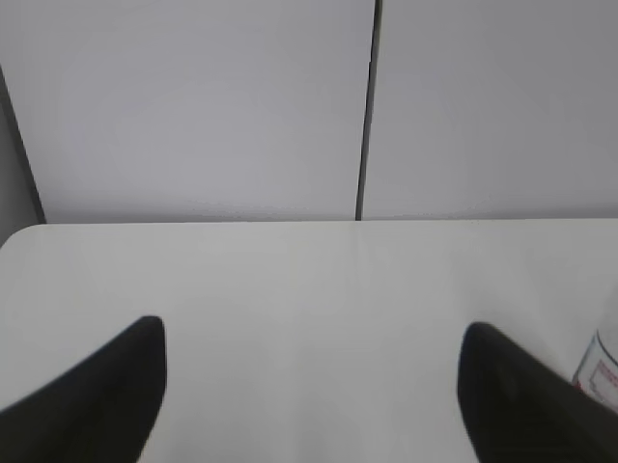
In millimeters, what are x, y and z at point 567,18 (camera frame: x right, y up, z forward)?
(259, 198, 480)

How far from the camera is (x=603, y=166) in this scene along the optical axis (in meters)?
0.578

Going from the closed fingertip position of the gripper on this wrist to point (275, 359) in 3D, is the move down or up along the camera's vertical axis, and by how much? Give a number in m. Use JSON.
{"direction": "down", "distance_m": 0.089}

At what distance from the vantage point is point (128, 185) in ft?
1.857

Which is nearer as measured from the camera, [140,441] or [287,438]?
[140,441]

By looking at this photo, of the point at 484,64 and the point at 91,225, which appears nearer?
the point at 484,64

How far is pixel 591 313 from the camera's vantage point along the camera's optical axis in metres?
0.454

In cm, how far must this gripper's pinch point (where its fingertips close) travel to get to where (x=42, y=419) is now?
6.3

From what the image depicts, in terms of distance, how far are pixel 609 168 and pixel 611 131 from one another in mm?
50

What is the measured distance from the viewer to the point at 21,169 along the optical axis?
1.925 feet

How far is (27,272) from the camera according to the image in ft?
1.605

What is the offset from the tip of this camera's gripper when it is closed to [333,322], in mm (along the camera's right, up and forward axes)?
(20, -67, 316)

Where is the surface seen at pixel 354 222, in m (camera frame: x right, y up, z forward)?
(0.057, -0.008, 0.586)

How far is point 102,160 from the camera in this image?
0.548 metres

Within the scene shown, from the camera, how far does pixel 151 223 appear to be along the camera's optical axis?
591 mm

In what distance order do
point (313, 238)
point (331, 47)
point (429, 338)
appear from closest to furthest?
point (429, 338), point (331, 47), point (313, 238)

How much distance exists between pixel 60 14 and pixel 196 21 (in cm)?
13.0

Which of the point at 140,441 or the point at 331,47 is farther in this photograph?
the point at 331,47

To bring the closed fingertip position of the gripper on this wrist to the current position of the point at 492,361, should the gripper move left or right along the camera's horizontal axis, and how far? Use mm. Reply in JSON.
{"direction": "right", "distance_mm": 37}

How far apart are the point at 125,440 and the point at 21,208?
1.956 feet

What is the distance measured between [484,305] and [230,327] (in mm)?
243

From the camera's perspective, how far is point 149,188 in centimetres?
56.9

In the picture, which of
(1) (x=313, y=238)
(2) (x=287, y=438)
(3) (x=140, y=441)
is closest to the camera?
(3) (x=140, y=441)

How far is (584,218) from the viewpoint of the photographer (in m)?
0.616

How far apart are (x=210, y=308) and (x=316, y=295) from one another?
103 millimetres

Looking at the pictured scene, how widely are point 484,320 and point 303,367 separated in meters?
0.177

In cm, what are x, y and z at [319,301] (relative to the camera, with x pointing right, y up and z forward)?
(1.0, -8.3, 46.1)
